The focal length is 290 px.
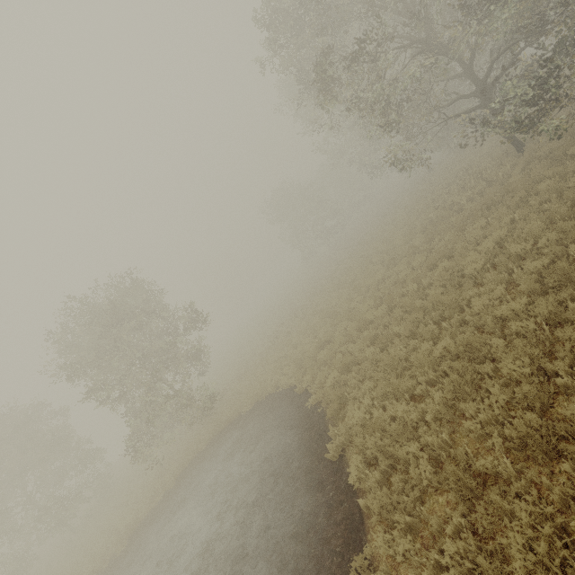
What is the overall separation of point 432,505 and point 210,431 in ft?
48.5

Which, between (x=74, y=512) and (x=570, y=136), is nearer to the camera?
(x=570, y=136)

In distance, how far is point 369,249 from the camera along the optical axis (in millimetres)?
24000

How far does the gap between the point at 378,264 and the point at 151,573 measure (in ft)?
58.9

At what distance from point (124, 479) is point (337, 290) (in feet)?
76.3

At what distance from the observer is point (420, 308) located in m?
9.84

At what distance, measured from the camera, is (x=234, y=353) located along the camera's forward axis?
34.2 meters

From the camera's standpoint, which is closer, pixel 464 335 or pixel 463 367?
pixel 463 367

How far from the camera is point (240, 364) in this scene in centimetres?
2589

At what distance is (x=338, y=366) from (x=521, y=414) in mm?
6455

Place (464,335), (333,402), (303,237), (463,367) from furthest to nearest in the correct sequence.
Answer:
(303,237) → (333,402) → (464,335) → (463,367)

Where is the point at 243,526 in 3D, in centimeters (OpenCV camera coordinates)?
(-130, 712, 855)

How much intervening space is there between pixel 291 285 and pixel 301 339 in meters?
26.4

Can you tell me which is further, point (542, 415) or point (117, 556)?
point (117, 556)

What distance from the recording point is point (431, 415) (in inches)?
248

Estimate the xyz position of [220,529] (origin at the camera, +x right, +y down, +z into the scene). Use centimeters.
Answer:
(-217, 786, 933)

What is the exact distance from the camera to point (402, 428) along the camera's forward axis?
20.8 ft

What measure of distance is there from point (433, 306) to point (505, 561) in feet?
22.4

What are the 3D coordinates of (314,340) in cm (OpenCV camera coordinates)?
(154, 296, 1617)

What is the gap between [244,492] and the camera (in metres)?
9.94

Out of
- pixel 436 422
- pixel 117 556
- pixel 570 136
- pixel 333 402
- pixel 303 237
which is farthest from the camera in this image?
pixel 303 237
